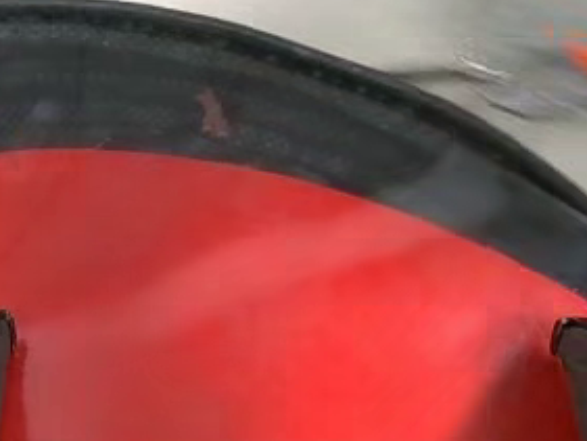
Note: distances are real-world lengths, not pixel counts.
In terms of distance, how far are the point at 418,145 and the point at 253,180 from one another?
2.4 centimetres

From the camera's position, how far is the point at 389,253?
0.362 feet

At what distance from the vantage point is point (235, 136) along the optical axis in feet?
0.380

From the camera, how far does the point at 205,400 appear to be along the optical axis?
0.326 feet

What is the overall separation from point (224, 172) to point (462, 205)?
0.107ft

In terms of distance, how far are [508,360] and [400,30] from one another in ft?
0.196

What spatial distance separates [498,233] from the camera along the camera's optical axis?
0.373 ft

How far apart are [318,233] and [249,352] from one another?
19mm

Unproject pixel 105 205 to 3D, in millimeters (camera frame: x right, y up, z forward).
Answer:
(-25, 2, 110)

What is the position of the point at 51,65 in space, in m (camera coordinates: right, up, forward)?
(-0.034, 0.022, 0.116)

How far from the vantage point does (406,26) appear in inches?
5.49

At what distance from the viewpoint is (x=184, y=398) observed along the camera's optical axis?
0.099m

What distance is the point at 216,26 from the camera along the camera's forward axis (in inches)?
4.75

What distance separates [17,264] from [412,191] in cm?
5.4

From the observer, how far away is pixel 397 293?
0.355 feet

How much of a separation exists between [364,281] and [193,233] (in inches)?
0.92

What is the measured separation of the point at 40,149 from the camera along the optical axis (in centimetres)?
11.2

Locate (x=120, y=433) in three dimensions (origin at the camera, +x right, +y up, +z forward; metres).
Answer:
(-0.021, -0.026, 0.096)
